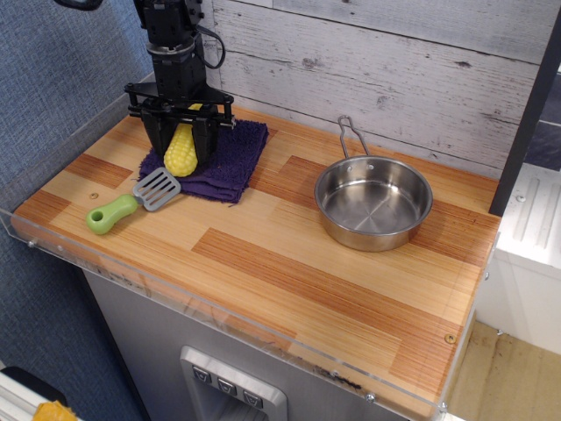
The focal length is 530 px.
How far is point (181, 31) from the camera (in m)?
0.424
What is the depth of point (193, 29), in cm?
43.2
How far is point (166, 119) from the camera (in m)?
0.488
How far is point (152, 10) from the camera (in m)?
0.414
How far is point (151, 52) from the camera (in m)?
0.431
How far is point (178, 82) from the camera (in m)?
0.451
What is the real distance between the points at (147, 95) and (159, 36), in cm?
6.1
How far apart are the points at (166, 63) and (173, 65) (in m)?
0.006
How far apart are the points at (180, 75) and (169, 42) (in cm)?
2.9
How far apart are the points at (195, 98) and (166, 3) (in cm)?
8.1
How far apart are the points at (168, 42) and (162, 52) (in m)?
0.009
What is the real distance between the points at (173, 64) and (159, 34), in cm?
2.6
